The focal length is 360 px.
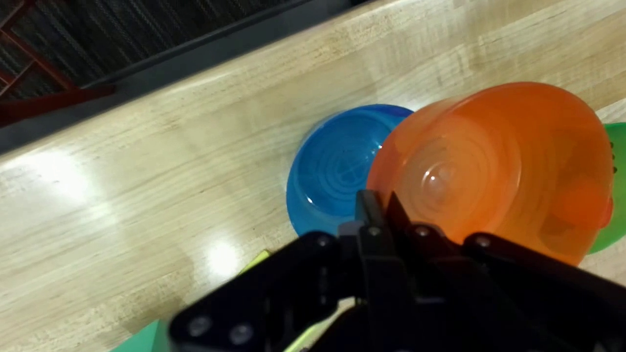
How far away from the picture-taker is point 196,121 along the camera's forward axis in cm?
25.3

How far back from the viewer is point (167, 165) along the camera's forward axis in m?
0.259

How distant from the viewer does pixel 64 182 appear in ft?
0.815

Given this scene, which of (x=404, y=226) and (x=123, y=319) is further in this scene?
(x=123, y=319)

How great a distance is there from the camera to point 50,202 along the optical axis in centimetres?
25.1

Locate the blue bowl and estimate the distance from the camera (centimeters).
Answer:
[328,171], 28.5 centimeters

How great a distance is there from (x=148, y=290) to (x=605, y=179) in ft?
1.024

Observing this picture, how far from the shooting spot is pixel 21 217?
0.251 metres

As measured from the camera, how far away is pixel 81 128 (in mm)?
241

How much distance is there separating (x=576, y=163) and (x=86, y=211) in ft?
1.006

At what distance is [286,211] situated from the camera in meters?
0.293

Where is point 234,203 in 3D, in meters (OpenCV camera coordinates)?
(-0.062, 0.021, 0.281)

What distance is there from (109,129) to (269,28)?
949mm

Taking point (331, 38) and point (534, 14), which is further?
point (534, 14)

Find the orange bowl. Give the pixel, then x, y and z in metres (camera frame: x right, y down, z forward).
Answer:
[470, 166], at (0.089, -0.005, 0.203)

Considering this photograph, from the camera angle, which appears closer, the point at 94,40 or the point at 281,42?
the point at 281,42

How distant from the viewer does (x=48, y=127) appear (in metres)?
1.050

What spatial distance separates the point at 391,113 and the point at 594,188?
13.5 cm

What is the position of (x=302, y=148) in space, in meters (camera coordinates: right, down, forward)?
(-0.008, -0.021, 0.269)
